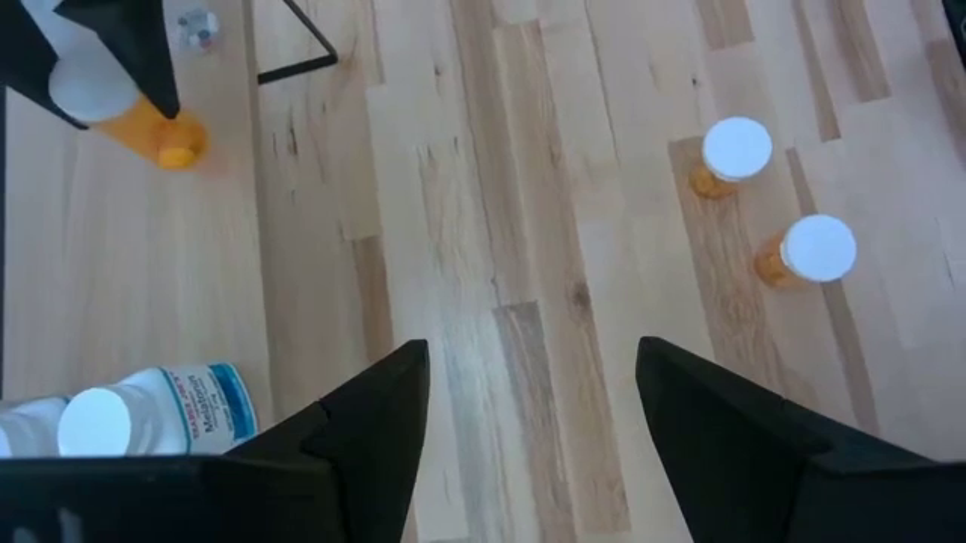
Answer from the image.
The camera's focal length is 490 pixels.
Operator: If the robot picked up the white bottle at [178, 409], would it need to carry it left or right to reach the white cap at [820, 248]?
Robot: right
Operator: In this photo, would you say the white bottle is down or up from the white cap at [820, 248]?
Robot: down
Operator: Is the 4.3 inches opening of the gripper wide enough for the white cap at [820, 248]? Yes or no?
Robot: yes
